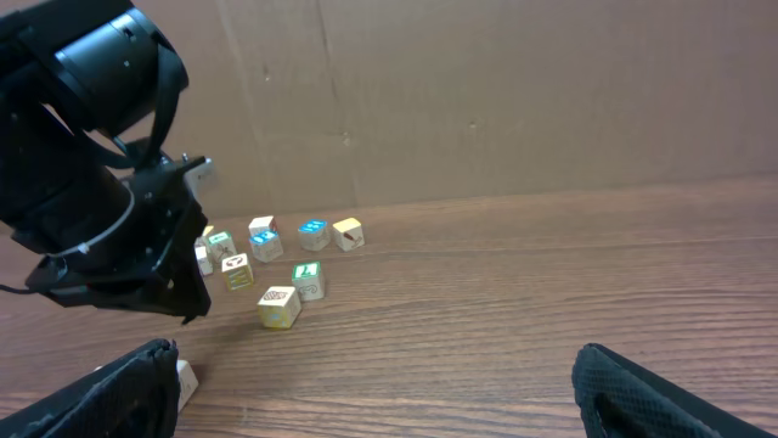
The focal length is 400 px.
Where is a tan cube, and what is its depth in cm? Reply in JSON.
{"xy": [280, 305], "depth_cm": 38.9}
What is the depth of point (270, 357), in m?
0.367
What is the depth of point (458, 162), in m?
0.603
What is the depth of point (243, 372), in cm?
35.4
